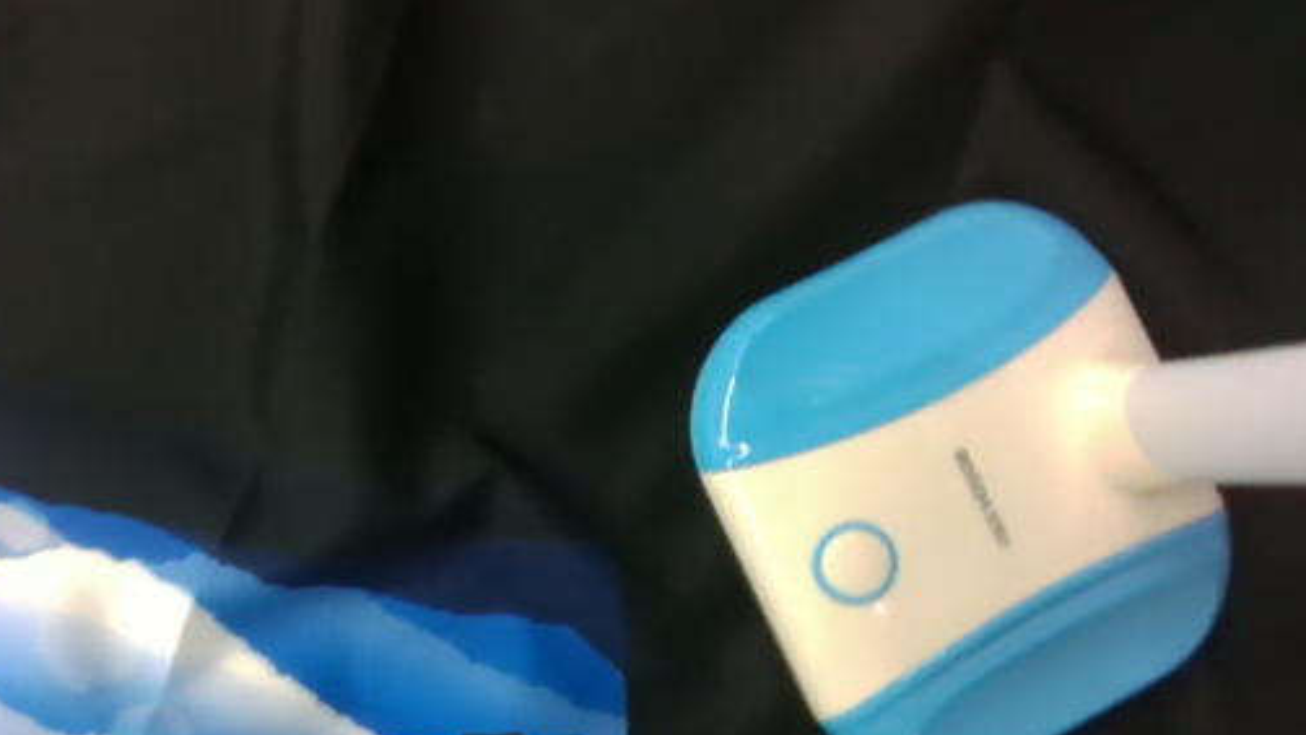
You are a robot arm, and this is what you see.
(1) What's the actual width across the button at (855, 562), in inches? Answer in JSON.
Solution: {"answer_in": 1.0}
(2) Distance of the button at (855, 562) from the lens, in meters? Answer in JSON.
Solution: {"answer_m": 0.375}
